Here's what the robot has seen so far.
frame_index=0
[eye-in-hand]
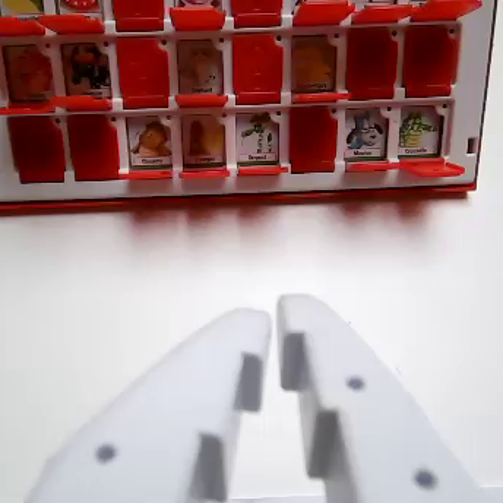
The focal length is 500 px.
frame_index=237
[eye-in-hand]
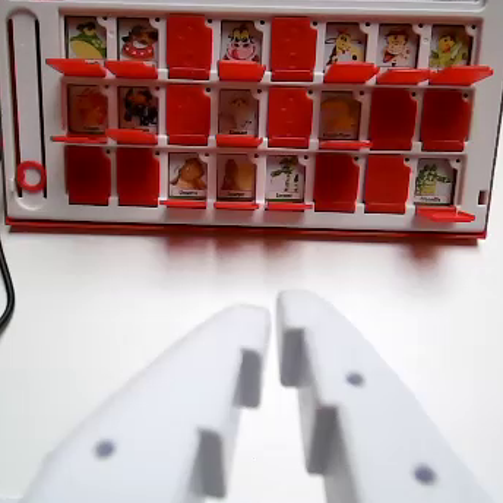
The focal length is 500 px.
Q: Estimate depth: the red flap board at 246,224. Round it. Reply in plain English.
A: 33 centimetres or so.
